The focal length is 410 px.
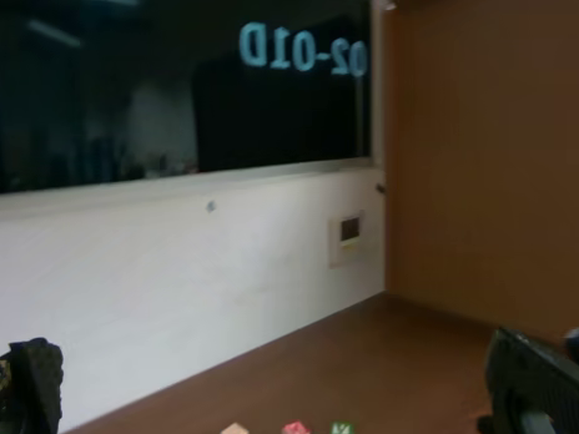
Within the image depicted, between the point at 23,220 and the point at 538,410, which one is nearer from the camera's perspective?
the point at 538,410

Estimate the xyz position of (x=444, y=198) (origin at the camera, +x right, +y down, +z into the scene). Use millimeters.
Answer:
(388, -46, 1046)

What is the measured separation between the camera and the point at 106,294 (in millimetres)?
653

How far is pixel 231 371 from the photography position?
2.652ft

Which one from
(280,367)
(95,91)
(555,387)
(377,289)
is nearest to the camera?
(555,387)

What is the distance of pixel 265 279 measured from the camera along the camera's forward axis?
893 millimetres

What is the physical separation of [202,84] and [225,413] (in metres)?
0.593

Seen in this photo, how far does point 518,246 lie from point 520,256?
0.023 meters

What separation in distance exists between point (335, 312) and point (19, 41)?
0.883 meters

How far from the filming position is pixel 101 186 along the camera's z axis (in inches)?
25.40

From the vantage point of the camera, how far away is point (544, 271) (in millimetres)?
908

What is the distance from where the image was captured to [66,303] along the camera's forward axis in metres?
0.610

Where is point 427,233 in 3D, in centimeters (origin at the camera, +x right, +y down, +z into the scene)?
(36.0, 4.4, 109.3)

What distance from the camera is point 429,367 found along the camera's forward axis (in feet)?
2.686

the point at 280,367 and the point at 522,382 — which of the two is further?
the point at 280,367

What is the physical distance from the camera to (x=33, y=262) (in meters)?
0.571

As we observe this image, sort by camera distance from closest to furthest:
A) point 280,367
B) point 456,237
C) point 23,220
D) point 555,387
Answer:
point 555,387 → point 23,220 → point 280,367 → point 456,237

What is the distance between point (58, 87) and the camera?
0.591 metres

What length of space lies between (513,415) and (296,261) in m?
0.870

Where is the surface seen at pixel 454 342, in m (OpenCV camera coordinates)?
(0.361, 0.275, 0.913)

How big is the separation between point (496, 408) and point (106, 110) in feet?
2.248

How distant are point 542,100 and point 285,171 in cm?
54.9

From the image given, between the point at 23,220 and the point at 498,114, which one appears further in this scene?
the point at 498,114
